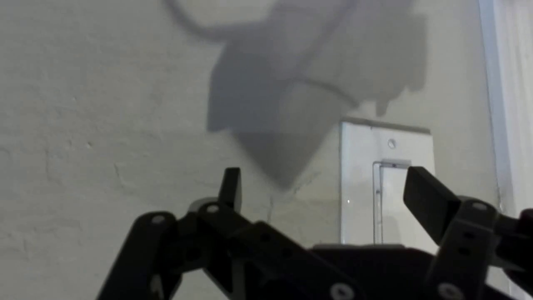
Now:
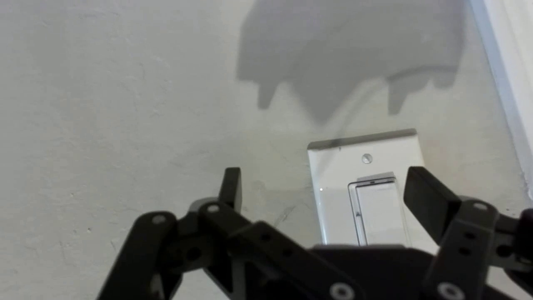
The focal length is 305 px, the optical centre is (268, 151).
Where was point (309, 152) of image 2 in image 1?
[343, 124]
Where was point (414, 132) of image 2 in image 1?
[429, 132]
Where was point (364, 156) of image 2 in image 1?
[390, 140]
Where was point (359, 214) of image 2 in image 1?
[379, 191]
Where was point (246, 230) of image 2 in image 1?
on the gripper
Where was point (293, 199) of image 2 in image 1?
[320, 165]
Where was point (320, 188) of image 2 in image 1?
[348, 161]
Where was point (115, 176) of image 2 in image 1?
[134, 93]
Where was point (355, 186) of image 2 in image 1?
[379, 165]
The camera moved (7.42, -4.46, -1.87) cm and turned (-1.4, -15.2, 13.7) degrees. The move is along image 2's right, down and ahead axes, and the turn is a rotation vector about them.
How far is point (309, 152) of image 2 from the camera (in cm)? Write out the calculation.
Same point in image 1: (343, 124)
Lens distortion: small
Without the rotation = (343, 124) rotated by (1.4, 15.2, -13.7) degrees = (426, 84)
Parallax in x = 426 - 309 = 117 px
Pixels from centre = 426 - 268 = 158 px
Depth = (focal length × move right - pixels from centre × move ahead) / parallax = (305 × 7.42 - 158 × (-1.87)) / 117 = (2263.1 - (-295.46)) / 117 = 2558.56 / 117 = 21.9 cm
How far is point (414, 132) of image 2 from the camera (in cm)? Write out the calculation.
Same point in image 1: (429, 132)
Lens distortion: small
Without the rotation = (429, 132) rotated by (1.4, 15.2, -13.7) degrees = (540, 63)
Parallax in x = 540 - 414 = 126 px
Pixels from centre = 540 - 268 = 272 px
Depth = (focal length × move right - pixels from centre × move ahead) / parallax = (305 × 7.42 - 272 × (-1.87)) / 126 = (2263.1 - (-508.64)) / 126 = 2771.74 / 126 = 22.0 cm
